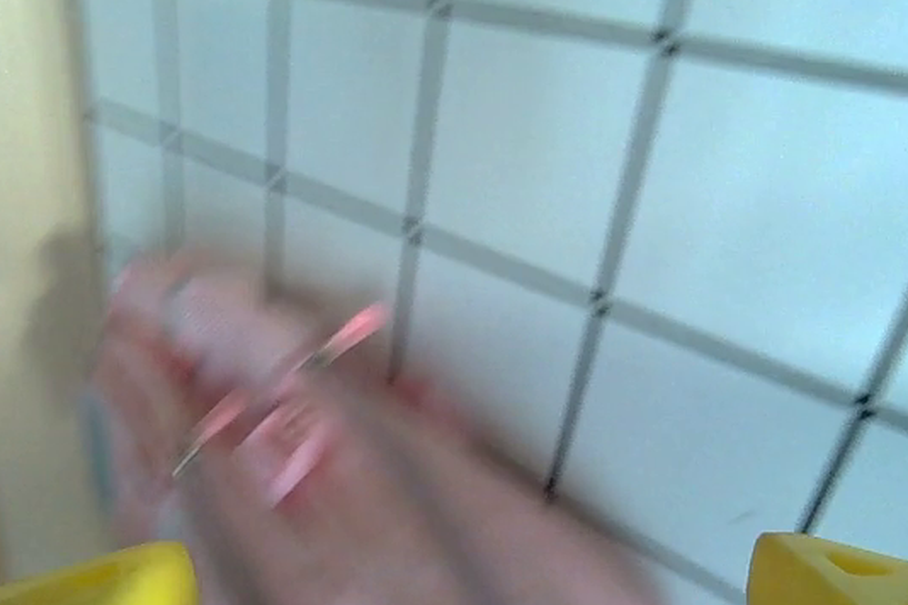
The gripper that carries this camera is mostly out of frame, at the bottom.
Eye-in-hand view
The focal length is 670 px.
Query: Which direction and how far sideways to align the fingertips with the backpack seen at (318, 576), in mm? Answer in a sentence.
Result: The side offset from the fingertips to the backpack seen at (318, 576) works out to 63 millimeters left.
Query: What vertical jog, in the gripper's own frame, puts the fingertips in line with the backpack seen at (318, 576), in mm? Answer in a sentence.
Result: In the tool frame, the vertical correction needed to align with the backpack seen at (318, 576) is 161 millimeters down.
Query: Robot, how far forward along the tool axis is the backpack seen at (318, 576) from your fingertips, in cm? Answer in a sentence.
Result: Moving straight along its axis, the tool tip reaches the level of the backpack seen at (318, 576) after 15.1 centimeters.
